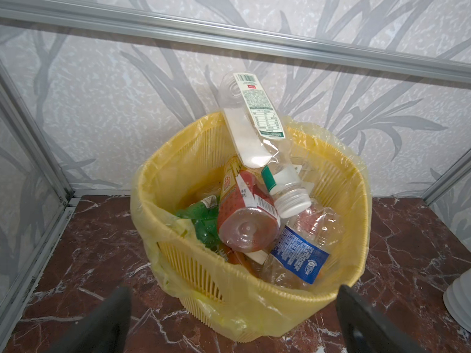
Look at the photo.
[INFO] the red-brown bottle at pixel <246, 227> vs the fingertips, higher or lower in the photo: higher
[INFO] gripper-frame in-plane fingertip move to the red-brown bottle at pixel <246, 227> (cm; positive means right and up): [1.8, -6.6]
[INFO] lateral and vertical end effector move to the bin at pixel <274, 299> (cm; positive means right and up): [3.3, -6.0]
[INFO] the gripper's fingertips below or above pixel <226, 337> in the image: above
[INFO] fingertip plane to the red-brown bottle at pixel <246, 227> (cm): 13.2
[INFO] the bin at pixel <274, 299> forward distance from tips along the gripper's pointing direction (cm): 4.2
